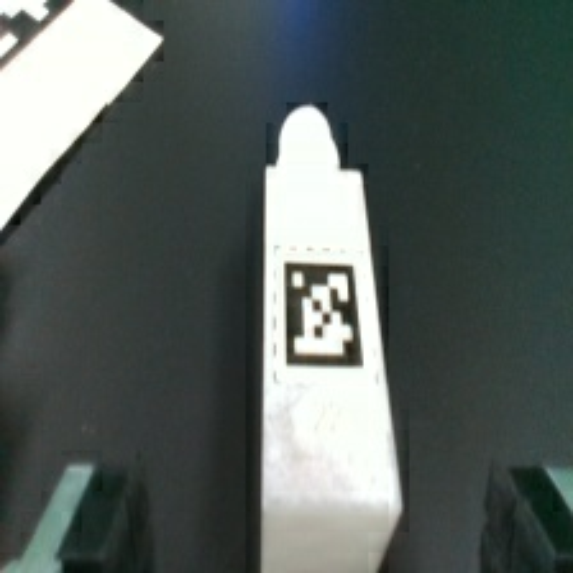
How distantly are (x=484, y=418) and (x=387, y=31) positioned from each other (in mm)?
133

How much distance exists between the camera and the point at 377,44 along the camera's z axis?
0.215 metres

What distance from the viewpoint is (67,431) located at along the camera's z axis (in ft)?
0.401

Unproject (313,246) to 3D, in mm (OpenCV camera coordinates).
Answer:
(7, -6, 116)

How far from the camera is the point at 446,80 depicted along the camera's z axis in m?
0.207

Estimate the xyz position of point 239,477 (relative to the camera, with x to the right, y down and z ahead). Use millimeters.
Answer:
(-15, 33, 121)

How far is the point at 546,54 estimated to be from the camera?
224 mm

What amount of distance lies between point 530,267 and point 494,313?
0.024m

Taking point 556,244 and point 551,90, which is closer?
point 556,244

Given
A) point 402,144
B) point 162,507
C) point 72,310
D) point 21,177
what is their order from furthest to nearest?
point 402,144 > point 21,177 > point 72,310 > point 162,507

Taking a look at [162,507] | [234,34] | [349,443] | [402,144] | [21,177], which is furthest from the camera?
[234,34]

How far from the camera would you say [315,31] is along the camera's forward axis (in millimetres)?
215

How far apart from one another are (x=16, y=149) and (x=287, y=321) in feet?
0.428

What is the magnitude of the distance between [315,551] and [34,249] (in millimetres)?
119

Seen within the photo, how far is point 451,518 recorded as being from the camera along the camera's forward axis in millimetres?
121

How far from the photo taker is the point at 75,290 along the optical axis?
141mm

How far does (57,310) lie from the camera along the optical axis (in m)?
0.138

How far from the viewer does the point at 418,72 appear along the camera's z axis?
0.207m

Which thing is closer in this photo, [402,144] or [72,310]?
[72,310]

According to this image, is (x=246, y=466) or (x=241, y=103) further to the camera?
(x=241, y=103)

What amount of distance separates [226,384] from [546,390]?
0.363 feet

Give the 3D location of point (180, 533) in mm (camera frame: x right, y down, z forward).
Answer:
(-31, 40, 114)

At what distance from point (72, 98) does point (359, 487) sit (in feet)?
0.523
